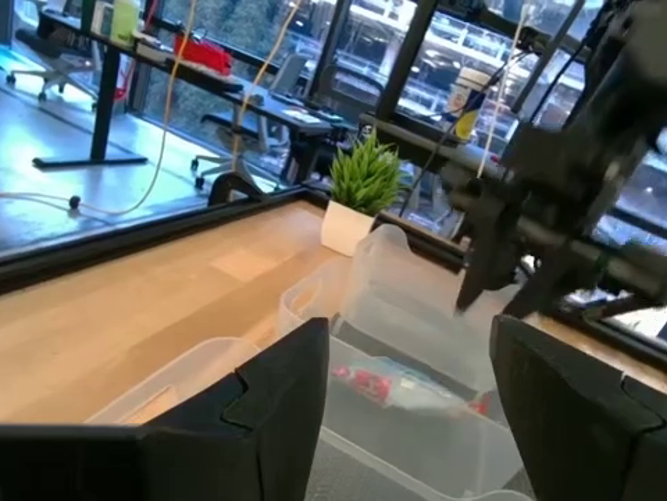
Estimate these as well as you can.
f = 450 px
Is the spot at (134, 195) more in the foreground than the spot at (59, 354)?
A. Yes B. No
Answer: B
distance from camera to the spot at (431, 400)?
A. 0.4 metres B. 0.8 metres
Answer: A
What distance separates the spot at (274, 32) from the camera?
A. 5.9 metres B. 3.4 metres
Answer: B
Now determine: the spot at (271, 355) or the spot at (47, 125), which is farther from the camera?
A. the spot at (47, 125) B. the spot at (271, 355)
Answer: A
How far is the spot at (75, 181) from me, looking through this camera?
A. 0.4 metres B. 0.8 metres C. 1.4 metres D. 2.4 metres
Answer: D
